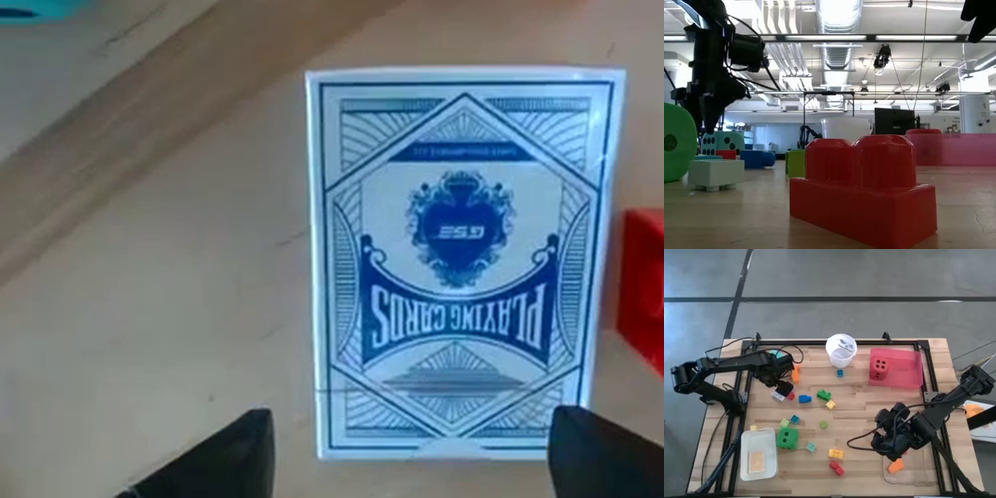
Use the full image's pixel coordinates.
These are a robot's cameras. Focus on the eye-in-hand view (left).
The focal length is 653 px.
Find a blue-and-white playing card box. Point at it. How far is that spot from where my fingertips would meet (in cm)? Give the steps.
Where the fingertips would meet: at (418, 434), depth ≈ 11.0 cm
Blue-and-white playing card box: at (463, 263), depth ≈ 14.4 cm
Forward = object depth - fingertip depth = 14.4 - 11.0 = 3.4 cm
Right of the fingertips ≈ 1.3 cm
Down from the fingertips ≈ -3.1 cm
Distance = √(forward² + right² + down²) = √(3.4² + 1.3² + (-3.1)²) = 4.8 cm
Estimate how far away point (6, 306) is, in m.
0.173
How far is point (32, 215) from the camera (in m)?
0.165
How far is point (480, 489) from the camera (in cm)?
18.5
